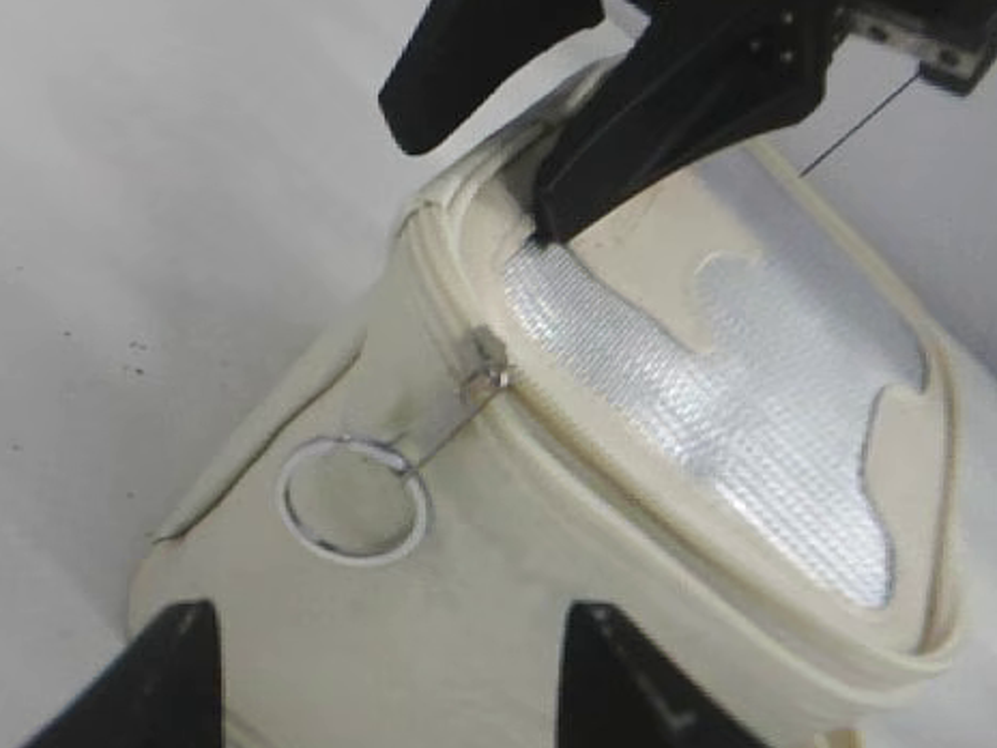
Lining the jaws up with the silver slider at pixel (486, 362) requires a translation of 1.8 cm right and 1.3 cm up.
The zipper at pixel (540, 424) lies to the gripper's right.
